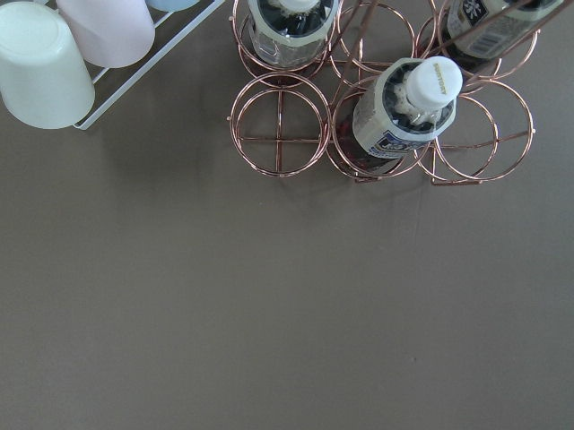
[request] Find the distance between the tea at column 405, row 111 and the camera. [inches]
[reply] Depth: 11.2 inches.
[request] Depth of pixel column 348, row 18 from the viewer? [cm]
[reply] That's 46.6 centimeters.
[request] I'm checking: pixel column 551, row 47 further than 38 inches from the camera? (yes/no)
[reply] No
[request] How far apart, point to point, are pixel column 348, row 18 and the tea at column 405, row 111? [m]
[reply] 0.237 meters
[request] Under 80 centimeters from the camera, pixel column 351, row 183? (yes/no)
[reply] Yes
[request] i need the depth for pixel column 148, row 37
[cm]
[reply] That's 37.4 centimeters.
